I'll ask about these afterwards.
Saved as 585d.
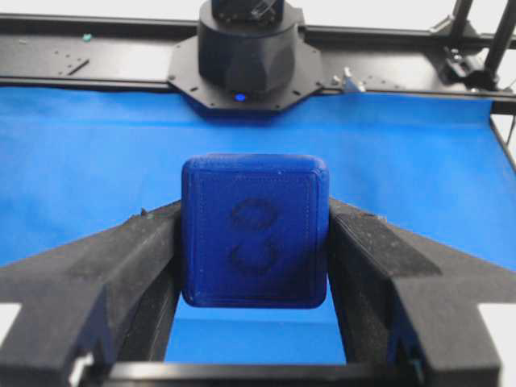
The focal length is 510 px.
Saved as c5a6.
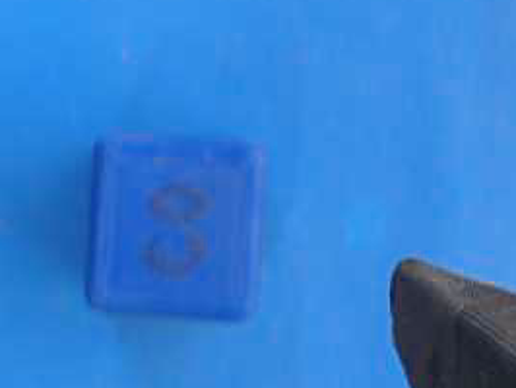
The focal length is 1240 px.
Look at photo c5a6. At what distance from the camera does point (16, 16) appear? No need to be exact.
Approximately 31 centimetres.
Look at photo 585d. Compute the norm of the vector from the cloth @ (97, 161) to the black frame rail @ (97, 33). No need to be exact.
Approximately 30 centimetres.
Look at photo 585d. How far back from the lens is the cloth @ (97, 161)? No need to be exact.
57 centimetres or so.
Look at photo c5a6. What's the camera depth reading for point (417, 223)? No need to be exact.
32 centimetres.
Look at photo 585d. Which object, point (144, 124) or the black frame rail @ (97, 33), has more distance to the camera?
It would be the black frame rail @ (97, 33).
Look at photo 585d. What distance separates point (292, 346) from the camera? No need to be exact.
Estimated at 42 centimetres.
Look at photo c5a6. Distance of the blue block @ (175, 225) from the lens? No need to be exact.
That's 27 centimetres.
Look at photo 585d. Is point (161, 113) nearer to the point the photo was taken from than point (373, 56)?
Yes.
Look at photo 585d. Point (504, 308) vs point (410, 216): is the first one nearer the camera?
Yes.
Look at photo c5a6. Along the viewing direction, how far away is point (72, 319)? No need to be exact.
31 centimetres.
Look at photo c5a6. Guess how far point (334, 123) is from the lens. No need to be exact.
It's about 31 centimetres away.
